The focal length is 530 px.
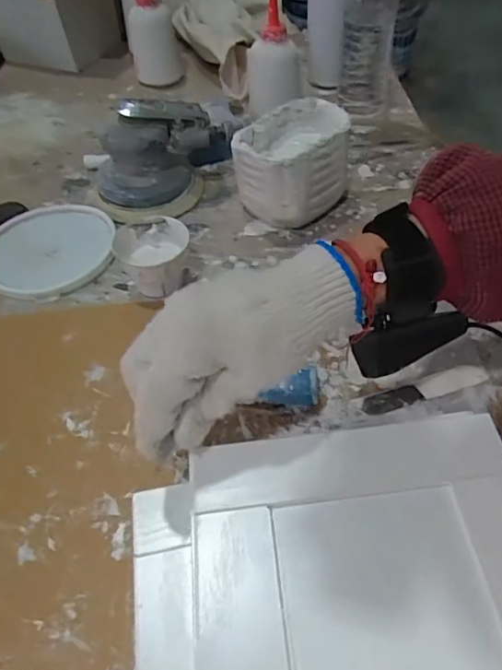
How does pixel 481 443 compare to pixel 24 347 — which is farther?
pixel 24 347

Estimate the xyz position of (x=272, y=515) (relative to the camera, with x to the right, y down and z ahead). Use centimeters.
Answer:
(1.2, 9.6, 28.9)

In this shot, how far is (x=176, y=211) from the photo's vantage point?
0.544 metres

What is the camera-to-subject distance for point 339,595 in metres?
0.267

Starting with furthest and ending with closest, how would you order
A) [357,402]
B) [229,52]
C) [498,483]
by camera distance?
[229,52] > [357,402] > [498,483]

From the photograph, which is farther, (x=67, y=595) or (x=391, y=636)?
(x=67, y=595)

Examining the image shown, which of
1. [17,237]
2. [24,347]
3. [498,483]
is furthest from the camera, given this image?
[17,237]

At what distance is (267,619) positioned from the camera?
261 mm

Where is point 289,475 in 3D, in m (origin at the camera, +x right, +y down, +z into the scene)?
(0.022, 0.078, 0.301)

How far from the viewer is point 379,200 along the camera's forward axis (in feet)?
1.842

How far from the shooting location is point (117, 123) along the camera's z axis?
1.628ft

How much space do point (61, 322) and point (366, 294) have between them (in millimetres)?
279

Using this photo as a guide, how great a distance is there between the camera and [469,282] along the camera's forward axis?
0.925 ft

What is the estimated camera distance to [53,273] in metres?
0.498

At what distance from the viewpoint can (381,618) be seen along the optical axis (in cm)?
26.0

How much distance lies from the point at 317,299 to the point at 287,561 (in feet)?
0.440

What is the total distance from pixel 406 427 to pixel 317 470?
0.060 m

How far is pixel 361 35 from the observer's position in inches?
21.72

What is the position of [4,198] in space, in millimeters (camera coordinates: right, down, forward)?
(-266, -148, 587)

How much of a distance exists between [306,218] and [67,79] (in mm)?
475

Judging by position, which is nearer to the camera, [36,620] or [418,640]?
[418,640]

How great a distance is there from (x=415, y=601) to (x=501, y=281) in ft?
0.551

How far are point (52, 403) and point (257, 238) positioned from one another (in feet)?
0.791
